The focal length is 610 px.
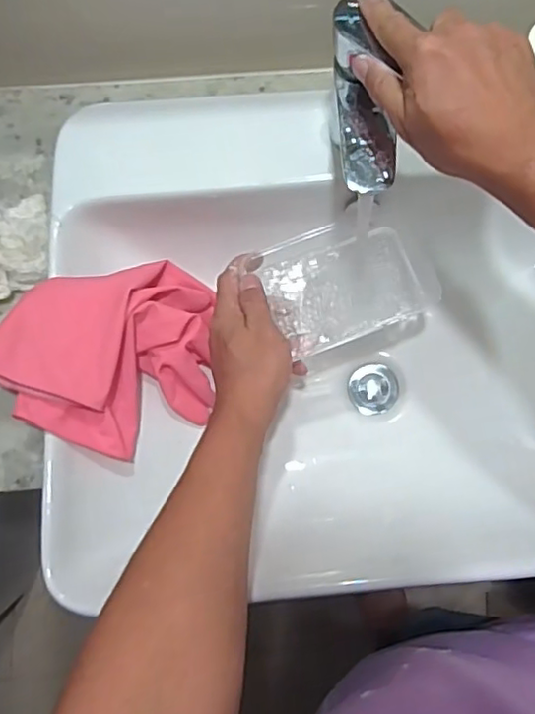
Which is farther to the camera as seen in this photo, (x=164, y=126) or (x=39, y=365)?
(x=164, y=126)

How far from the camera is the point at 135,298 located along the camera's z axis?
1.771 ft

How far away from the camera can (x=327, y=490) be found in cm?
59.0

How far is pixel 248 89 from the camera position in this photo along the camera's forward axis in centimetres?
62.1

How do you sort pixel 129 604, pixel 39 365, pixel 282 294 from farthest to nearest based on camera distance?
pixel 282 294
pixel 39 365
pixel 129 604

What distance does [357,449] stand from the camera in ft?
2.014

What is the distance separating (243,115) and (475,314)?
1.024 feet

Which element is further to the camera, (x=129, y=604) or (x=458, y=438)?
(x=458, y=438)

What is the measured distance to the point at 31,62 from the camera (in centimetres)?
64.4

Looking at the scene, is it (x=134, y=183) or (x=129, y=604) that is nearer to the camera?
(x=129, y=604)

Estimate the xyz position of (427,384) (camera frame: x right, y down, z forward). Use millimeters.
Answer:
(169, 29, 627)

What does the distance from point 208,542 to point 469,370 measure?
0.343 m

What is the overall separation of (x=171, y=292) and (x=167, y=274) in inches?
0.98

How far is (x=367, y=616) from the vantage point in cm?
124.5

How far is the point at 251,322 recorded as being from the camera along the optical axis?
50.7 centimetres

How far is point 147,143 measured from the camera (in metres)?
0.601

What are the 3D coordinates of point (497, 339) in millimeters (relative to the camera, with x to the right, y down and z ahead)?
(239, -19, 607)

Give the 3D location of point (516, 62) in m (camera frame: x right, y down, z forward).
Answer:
(0.155, -0.183, 0.358)

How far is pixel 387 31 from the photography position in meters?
0.396

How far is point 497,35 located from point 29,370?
0.422 meters

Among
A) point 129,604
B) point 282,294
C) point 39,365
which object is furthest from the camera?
point 282,294

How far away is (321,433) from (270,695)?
839 millimetres

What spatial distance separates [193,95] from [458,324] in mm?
360
